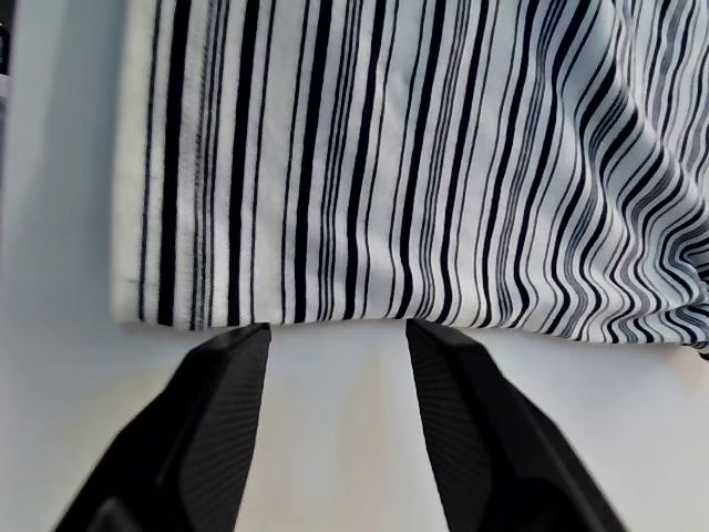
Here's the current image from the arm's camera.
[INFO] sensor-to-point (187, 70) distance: 3.6in
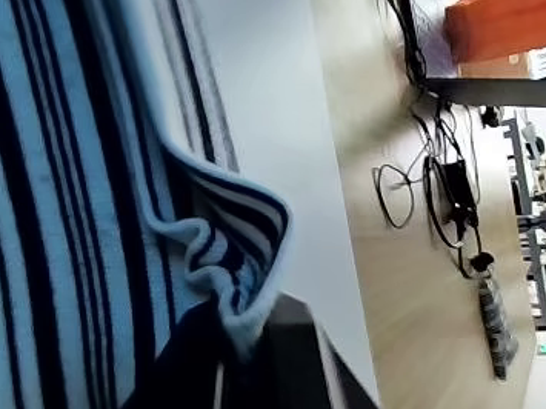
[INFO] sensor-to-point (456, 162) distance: 29.0in
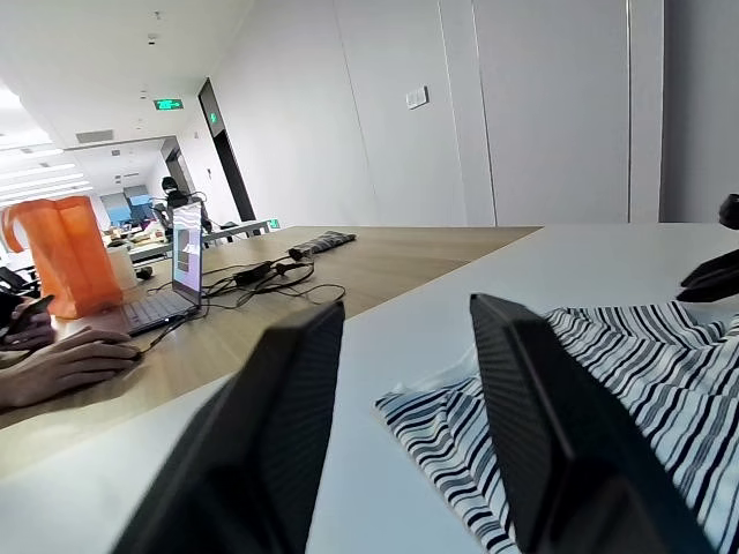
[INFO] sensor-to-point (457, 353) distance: 15.4in
